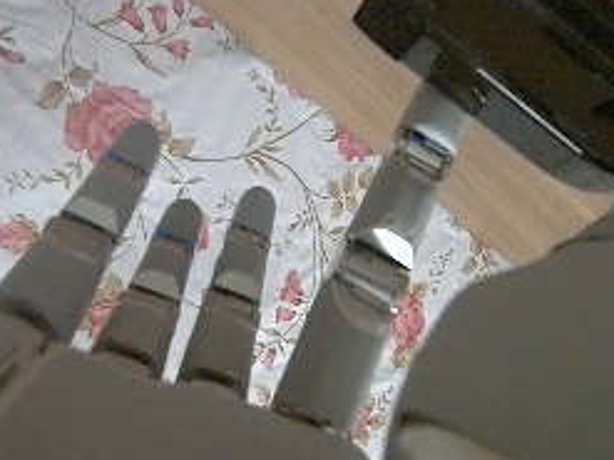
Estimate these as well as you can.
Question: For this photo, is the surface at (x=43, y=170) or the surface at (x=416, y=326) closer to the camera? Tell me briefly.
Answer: The surface at (x=43, y=170) is in front.

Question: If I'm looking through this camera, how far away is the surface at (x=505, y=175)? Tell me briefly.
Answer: Around 55.2 centimeters.

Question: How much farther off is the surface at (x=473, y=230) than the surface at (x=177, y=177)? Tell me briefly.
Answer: The surface at (x=473, y=230) sits 13.7 centimeters further back.

